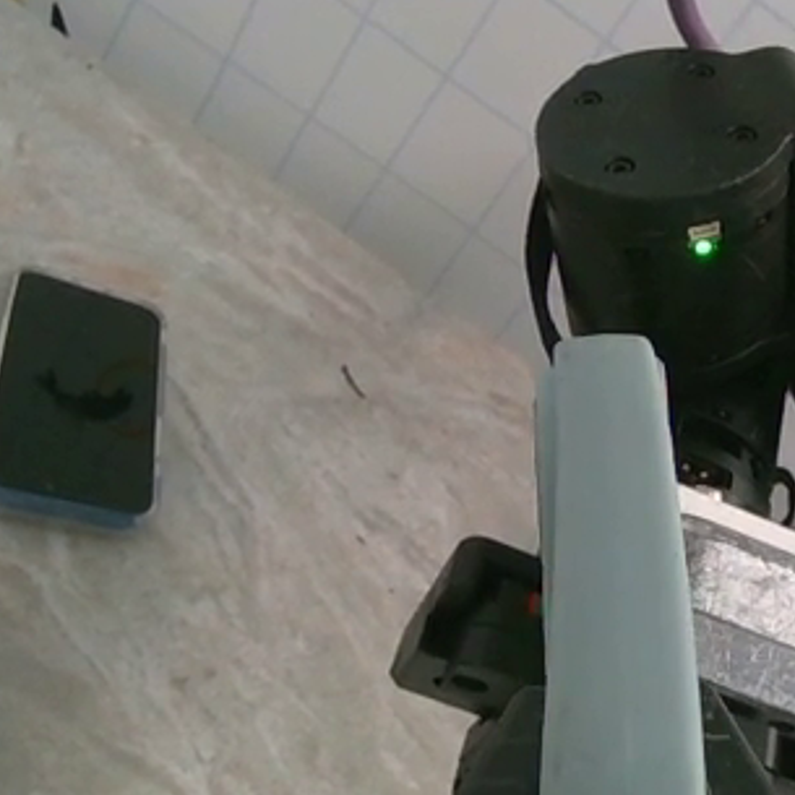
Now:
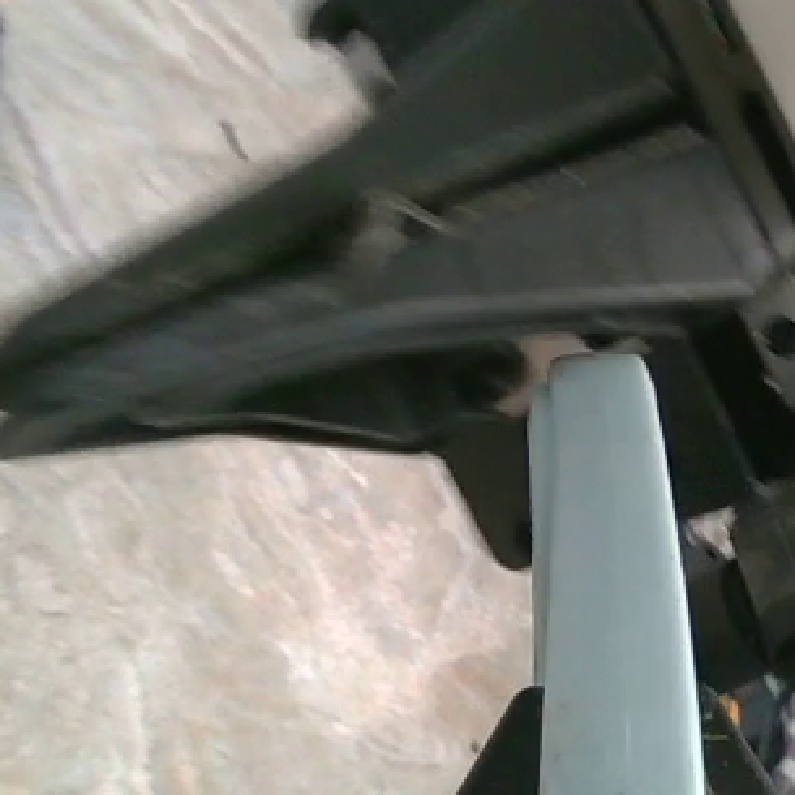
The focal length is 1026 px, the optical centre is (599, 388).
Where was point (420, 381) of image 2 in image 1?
hidden
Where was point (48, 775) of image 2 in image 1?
out of view
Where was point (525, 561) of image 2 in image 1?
hidden
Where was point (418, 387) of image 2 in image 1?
hidden
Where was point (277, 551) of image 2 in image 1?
[433, 745]
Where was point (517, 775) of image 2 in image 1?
on the gripper
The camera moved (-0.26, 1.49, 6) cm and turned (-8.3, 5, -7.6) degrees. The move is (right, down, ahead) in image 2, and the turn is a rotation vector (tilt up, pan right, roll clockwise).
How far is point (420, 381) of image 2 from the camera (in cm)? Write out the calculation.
Match in image 1: hidden, so can't triangulate
Depth by eye ≈ 13.8 cm
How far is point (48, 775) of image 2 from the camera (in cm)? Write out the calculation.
Match in image 1: out of view, so can't triangulate
Depth by eye ≈ 30.4 cm
